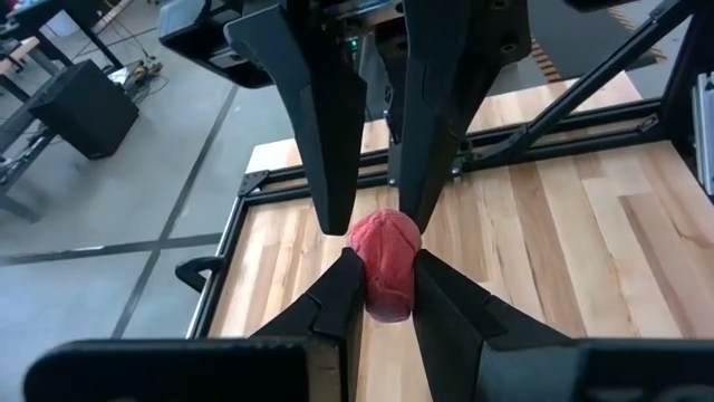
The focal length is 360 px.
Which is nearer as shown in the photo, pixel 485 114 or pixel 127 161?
pixel 485 114

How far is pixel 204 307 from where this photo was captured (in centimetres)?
60.9

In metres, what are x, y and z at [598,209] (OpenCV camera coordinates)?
(0.341, 0.008, 0.511)

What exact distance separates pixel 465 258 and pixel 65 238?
3108 mm

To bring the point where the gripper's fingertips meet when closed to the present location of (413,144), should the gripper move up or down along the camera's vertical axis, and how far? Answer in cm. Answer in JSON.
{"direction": "up", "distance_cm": 3.8}

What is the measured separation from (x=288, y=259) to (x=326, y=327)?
0.59 m

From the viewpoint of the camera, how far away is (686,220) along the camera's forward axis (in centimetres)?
46.3

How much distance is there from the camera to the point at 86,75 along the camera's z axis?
10.066 ft

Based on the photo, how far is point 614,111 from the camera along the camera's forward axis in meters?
0.58

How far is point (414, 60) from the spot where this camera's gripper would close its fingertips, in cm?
6.4

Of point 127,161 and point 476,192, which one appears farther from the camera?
point 127,161

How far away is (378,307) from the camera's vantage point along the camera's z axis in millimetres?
95

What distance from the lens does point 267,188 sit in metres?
0.76

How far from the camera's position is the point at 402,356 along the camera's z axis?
47.0cm

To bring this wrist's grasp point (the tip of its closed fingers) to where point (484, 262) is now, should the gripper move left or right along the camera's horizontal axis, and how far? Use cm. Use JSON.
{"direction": "right", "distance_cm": 16.9}

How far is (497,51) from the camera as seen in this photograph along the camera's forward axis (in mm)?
114

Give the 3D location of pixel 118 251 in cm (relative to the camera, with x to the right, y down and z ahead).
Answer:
(-154.5, 30.6, 229.7)

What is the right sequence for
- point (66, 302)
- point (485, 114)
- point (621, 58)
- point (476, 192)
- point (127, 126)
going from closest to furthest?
1. point (621, 58)
2. point (476, 192)
3. point (485, 114)
4. point (66, 302)
5. point (127, 126)

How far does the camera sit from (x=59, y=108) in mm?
2845

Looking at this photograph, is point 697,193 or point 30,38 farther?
point 30,38

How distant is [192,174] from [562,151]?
2551 mm

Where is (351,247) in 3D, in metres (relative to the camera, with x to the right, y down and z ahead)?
(-0.002, 0.012, 0.103)

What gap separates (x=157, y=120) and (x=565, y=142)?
3697mm

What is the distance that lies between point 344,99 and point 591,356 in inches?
4.37

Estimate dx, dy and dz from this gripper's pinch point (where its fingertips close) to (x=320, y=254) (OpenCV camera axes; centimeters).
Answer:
(-7.7, 6.7, 51.2)

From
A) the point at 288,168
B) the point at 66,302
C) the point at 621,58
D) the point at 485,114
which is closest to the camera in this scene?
the point at 621,58

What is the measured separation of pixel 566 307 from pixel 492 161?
10.40 inches
